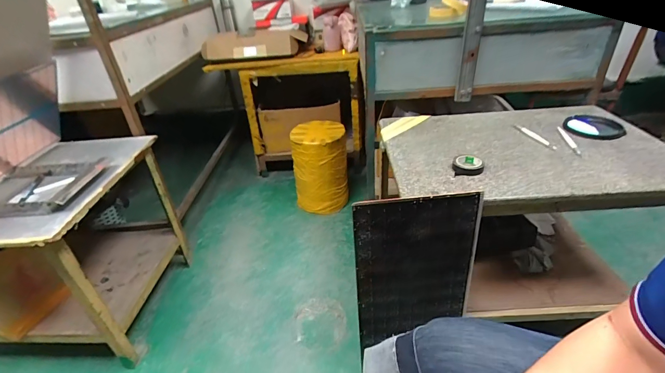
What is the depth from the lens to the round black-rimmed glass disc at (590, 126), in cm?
89.9
